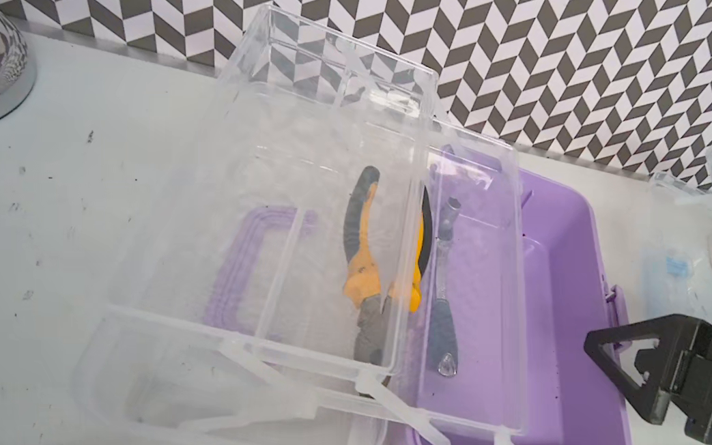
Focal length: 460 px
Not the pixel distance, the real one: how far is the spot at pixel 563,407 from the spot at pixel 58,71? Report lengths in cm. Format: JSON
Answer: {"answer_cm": 50.6}
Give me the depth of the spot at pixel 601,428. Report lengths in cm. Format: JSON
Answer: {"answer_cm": 30.3}
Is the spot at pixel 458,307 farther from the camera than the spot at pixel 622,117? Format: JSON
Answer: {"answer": false}
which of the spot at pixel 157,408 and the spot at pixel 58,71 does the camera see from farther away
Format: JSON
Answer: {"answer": "spot at pixel 58,71"}
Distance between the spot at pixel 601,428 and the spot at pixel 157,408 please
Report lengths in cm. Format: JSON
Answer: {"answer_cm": 30.3}
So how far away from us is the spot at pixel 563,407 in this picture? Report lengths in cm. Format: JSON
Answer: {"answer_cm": 34.8}
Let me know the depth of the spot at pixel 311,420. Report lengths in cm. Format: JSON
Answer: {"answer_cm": 31.2}
